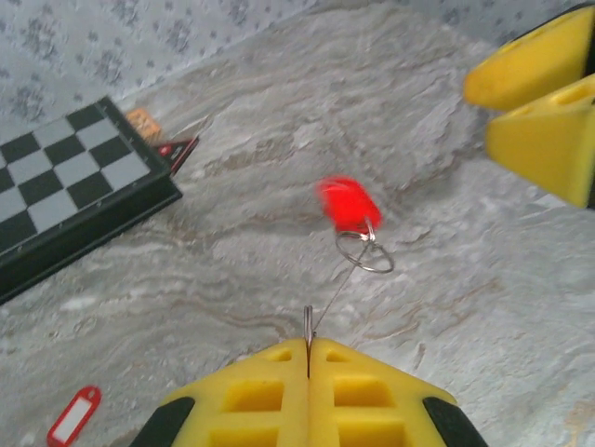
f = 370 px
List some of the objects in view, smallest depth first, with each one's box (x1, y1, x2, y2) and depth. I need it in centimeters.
1. red key tag: [46, 386, 101, 447]; 28.6 cm
2. black checkered chessboard: [0, 99, 170, 267]; 39.4 cm
3. red black triangular object: [153, 136, 199, 176]; 45.3 cm
4. small wooden block: [126, 108, 162, 143]; 48.4 cm

